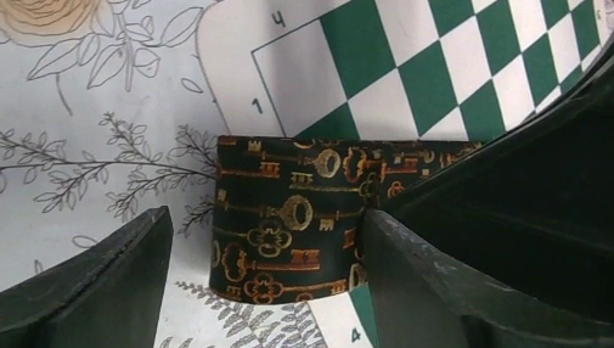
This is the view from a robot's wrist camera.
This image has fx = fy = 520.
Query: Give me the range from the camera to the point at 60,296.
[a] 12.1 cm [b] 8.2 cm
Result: b
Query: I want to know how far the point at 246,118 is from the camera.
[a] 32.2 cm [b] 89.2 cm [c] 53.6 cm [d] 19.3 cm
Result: d
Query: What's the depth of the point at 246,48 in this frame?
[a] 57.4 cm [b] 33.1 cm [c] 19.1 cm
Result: c
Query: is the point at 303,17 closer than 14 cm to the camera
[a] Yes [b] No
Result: b
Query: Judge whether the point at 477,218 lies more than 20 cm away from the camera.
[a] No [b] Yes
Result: a
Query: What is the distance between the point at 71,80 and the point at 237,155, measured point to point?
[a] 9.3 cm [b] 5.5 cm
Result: b
